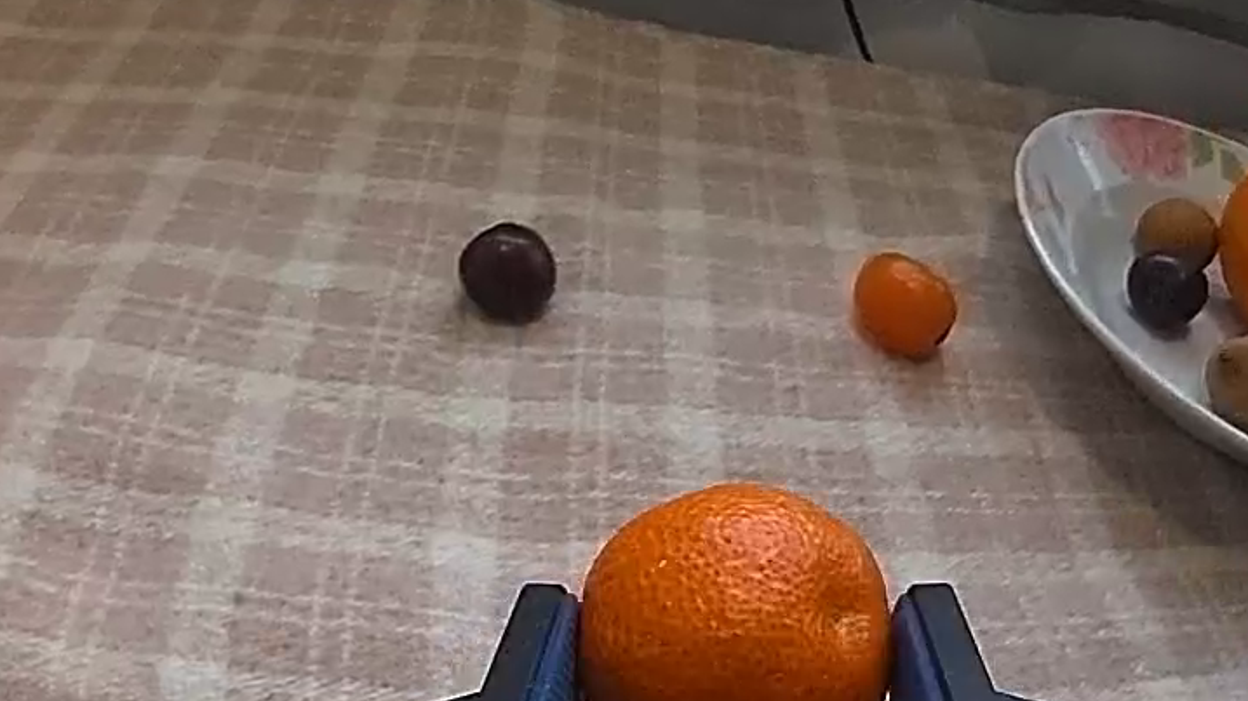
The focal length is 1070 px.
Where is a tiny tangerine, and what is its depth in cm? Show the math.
Position in the image: (905, 307)
Edges: (853, 282), (952, 331)
Size in the image = sqrt((952 - 853)^2 + (331 - 282)^2) = 110 px
Real size: about 2.9 cm
Distance from the camera = focal length * real size / size in the image = 1070 * 2.9 / 110 = 28.2 cm
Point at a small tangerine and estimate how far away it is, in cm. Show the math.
Position in the image: (733, 665)
Edges: (580, 642), (892, 642)
Size in the image = 892 - 580 = 312 px
Real size: about 3.3 cm
Distance from the camera = focal length * real size / size in the image = 1070 * 3.3 / 312 = 11.3 cm
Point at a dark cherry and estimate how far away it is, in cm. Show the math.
Position in the image: (507, 270)
Edges: (472, 237), (546, 311)
Size in the image = sqrt((546 - 472)^2 + (311 - 237)^2) = 105 px
Real size: about 2.6 cm
Distance from the camera = focal length * real size / size in the image = 1070 * 2.6 / 105 = 26.5 cm
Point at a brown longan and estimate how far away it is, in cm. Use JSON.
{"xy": [1175, 230], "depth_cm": 32.7}
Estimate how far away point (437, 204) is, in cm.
28.4
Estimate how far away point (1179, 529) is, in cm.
25.6
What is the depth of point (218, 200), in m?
0.263
